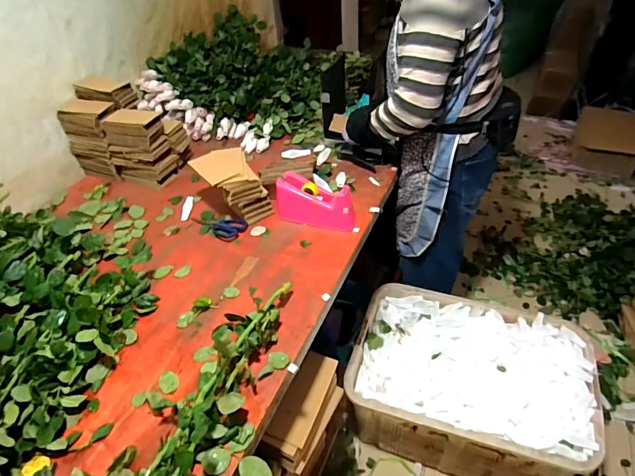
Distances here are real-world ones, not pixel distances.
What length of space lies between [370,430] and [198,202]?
0.87m

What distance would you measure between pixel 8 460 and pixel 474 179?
1.23 metres

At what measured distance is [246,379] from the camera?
0.75 metres

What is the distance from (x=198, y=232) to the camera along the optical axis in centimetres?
108.3

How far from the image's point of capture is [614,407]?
4.975 feet

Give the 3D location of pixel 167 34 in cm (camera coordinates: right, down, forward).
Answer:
(-53.9, -73.0, 150.9)

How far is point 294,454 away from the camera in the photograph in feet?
2.77

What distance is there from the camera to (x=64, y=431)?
69.5cm

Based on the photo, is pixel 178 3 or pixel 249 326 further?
pixel 178 3

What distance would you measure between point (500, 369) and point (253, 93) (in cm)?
129.8

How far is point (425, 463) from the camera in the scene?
134.1cm

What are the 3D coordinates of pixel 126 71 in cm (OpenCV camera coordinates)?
(-63.8, -55.7, 140.5)

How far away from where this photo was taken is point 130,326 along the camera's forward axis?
0.86 meters

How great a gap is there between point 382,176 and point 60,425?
3.122 ft

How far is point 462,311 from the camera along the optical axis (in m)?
1.41

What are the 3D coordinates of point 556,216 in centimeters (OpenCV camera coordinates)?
(127.7, -11.4, 225.7)

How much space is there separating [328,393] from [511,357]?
25.40 inches

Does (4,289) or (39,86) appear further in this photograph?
(39,86)

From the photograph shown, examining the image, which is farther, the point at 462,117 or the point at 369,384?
the point at 369,384

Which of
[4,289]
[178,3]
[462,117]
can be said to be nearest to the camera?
[4,289]

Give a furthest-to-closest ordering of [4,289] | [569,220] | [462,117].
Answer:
[569,220], [462,117], [4,289]

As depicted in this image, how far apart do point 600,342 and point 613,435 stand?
369mm

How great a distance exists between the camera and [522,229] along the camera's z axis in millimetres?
2231
